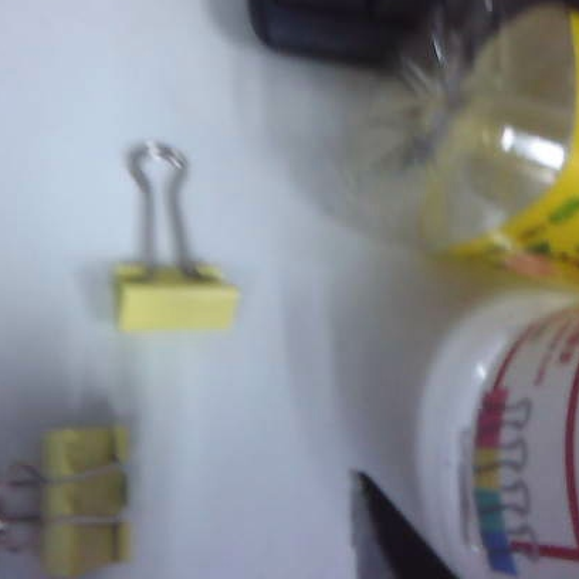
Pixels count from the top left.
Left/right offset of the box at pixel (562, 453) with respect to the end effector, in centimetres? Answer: right: 7
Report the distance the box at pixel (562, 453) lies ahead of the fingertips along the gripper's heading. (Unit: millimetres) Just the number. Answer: 27
